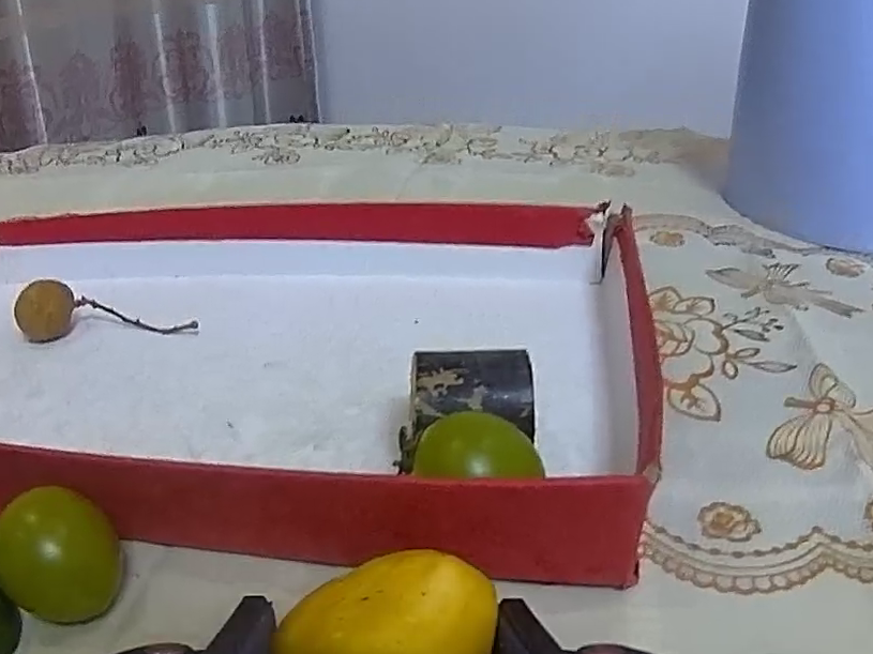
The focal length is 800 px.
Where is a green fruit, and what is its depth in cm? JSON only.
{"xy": [477, 450], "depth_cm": 19.4}
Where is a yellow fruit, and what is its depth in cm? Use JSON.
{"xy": [391, 639], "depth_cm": 12.8}
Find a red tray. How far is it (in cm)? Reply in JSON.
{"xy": [236, 508], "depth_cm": 19.8}
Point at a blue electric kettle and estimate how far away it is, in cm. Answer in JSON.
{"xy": [856, 64], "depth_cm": 35.1}
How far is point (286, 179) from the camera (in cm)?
51.5
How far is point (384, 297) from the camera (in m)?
0.340
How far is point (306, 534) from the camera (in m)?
0.198
